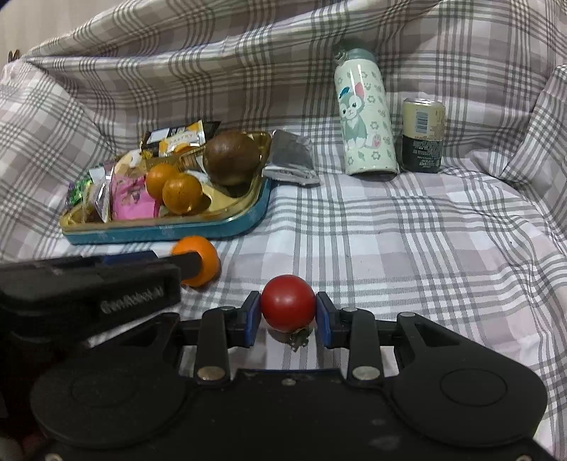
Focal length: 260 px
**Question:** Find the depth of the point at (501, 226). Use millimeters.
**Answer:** 211 millimetres

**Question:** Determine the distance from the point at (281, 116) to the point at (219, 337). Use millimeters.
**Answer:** 370 millimetres

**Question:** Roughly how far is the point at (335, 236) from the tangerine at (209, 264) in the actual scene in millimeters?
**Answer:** 111 millimetres

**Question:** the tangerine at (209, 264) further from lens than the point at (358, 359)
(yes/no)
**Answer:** yes

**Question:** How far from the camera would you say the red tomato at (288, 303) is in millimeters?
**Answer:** 128 millimetres

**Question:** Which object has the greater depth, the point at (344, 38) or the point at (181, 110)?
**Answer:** the point at (181, 110)

